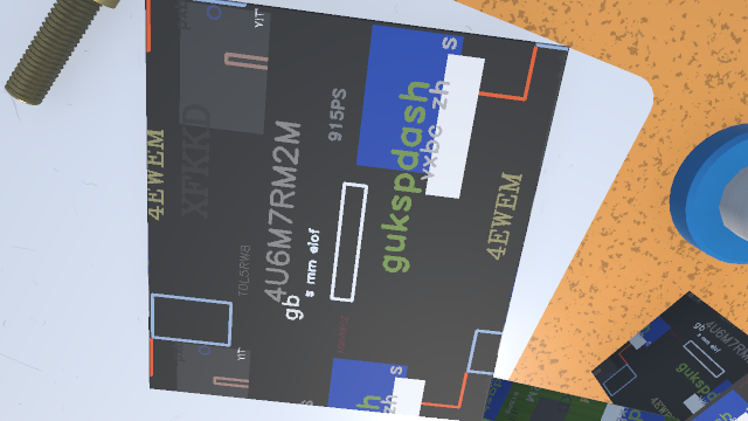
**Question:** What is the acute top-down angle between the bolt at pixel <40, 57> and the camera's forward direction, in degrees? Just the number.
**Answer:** 40

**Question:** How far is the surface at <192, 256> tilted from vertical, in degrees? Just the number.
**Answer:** 90

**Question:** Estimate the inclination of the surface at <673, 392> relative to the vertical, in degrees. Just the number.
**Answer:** 0

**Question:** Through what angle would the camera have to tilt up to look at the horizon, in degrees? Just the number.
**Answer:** 72

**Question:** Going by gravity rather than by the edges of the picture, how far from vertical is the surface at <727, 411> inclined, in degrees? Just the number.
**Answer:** 90

